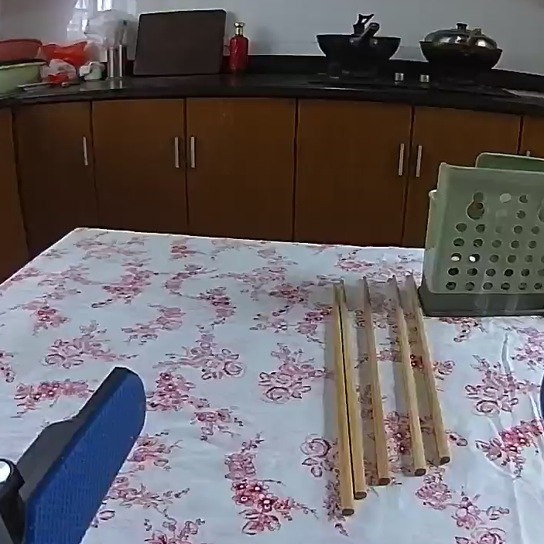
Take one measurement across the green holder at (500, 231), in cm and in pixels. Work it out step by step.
True size ≈ 15.4 cm
Edges: (490, 315), (510, 154)
Size in the image = √((510 - 490)² + (315 - 154)²) = 162 px
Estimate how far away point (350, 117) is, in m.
1.497
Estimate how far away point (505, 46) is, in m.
1.917
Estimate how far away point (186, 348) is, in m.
0.354
